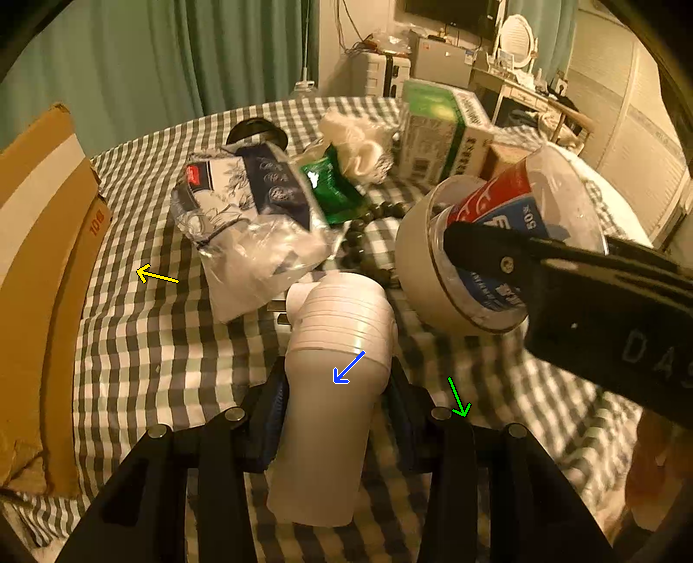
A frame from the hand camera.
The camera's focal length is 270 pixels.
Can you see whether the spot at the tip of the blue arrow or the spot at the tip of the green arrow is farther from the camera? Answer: the spot at the tip of the green arrow
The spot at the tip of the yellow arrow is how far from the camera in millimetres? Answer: roughly 162 millimeters
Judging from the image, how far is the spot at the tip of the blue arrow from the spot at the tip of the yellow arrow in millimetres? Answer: roughly 175 millimeters
